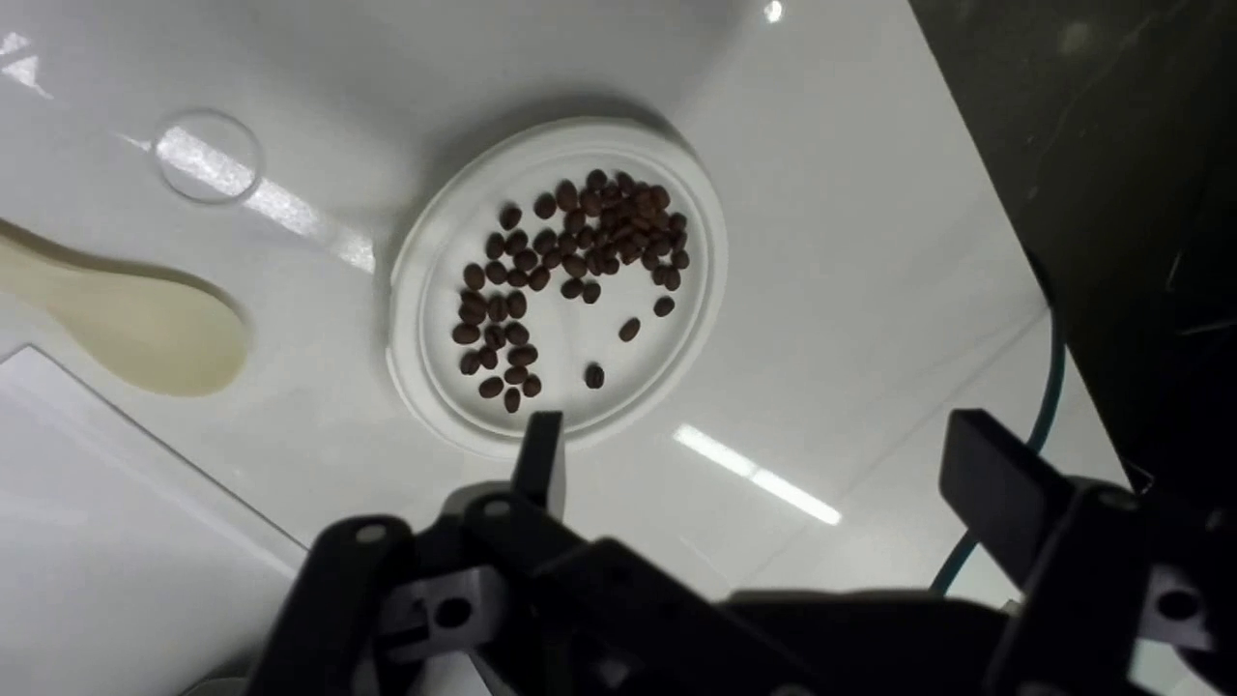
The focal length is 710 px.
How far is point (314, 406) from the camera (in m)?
0.265
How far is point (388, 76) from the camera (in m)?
0.222
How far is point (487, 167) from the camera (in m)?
0.243
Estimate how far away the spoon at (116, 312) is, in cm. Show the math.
Physical size ≈ 3.4 cm
Edge pixels: (101, 364), (131, 262)
Apparent size = √((131 − 101)² + (364 − 262)²) = 106 px
Distance = focal length × physical size ÷ apparent size = 710 × 3.4 ÷ 106 = 22.8 cm
